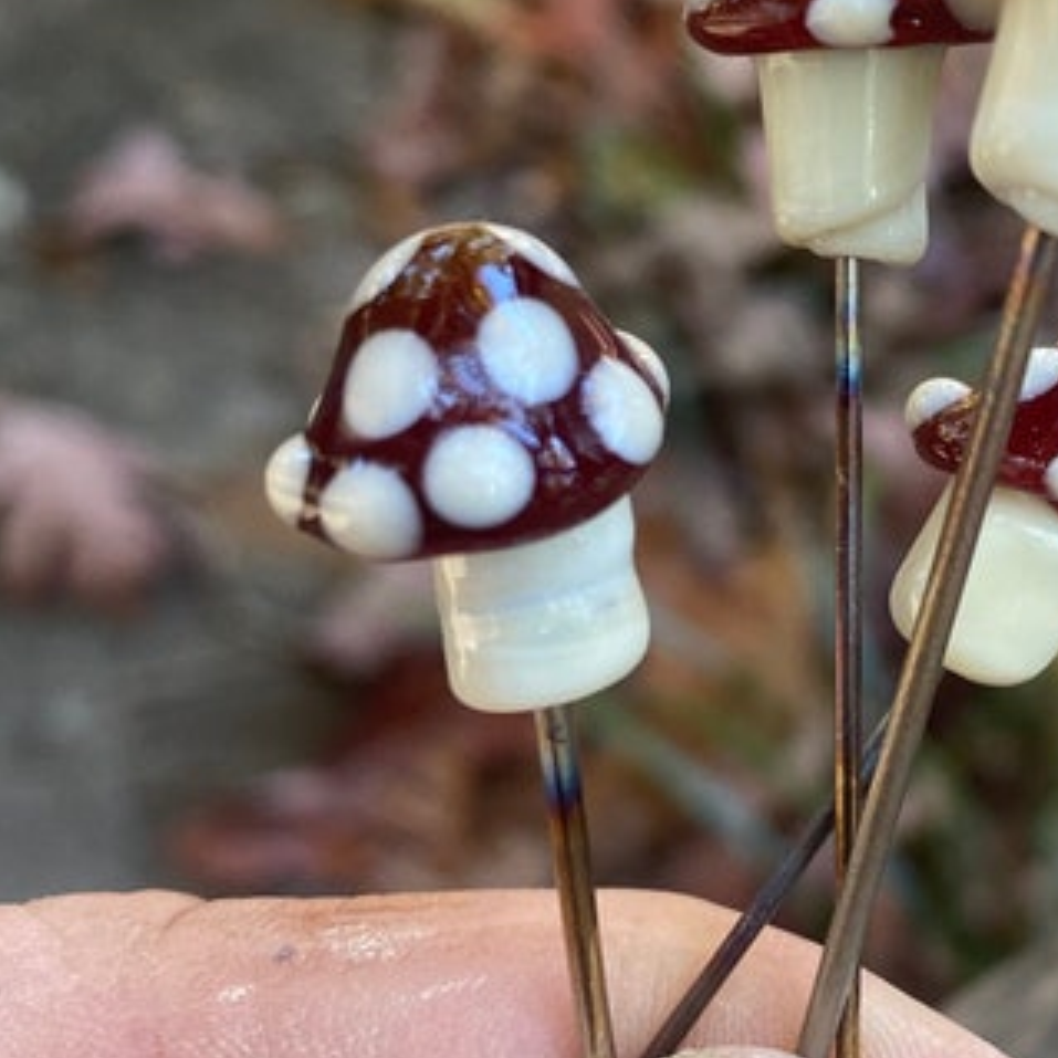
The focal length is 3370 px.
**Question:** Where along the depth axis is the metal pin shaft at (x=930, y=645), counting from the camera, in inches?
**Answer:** 5.3 inches

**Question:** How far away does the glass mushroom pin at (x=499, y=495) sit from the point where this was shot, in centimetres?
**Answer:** 12.4 centimetres

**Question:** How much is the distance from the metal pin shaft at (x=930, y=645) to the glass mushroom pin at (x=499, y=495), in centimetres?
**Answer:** 1.9 centimetres

